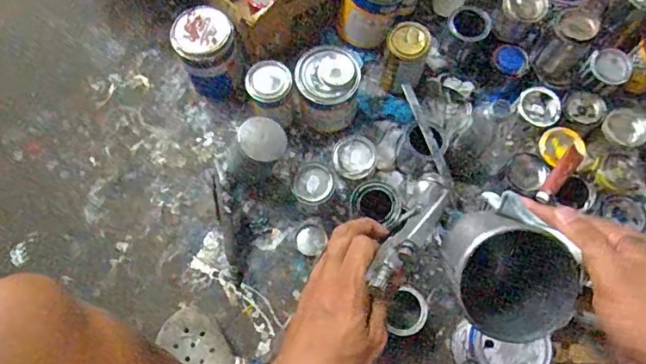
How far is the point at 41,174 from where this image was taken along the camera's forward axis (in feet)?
2.831

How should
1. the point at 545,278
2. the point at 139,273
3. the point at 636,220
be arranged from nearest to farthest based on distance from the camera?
the point at 545,278 < the point at 636,220 < the point at 139,273

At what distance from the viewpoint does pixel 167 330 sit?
74.0 cm

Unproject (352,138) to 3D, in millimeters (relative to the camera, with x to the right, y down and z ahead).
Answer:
(49, -72, 811)

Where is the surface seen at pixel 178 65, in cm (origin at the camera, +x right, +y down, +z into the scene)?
(-27.6, -22.2, 94.1)

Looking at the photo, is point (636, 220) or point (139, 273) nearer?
point (636, 220)

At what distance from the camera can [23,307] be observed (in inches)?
13.46

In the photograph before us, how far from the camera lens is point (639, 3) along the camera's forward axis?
82.6cm

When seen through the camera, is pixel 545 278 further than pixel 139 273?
No

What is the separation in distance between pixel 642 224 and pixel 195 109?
29.85 inches

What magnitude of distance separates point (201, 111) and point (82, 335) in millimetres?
596

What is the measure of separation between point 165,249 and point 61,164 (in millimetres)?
248

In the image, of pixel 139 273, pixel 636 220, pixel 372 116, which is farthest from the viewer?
pixel 372 116

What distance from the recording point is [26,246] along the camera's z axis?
32.09 inches

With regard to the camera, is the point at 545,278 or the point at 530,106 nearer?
the point at 545,278

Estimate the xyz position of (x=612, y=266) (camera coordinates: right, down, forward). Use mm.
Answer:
(178, 52, 302)

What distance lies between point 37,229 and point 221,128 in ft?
1.157

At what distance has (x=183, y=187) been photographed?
86.4 centimetres

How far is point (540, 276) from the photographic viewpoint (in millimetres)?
348

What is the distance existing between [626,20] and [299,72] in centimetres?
57.1

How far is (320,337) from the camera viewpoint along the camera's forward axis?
0.399 meters

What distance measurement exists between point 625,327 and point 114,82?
89.7cm

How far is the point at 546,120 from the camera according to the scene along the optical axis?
84.0 cm
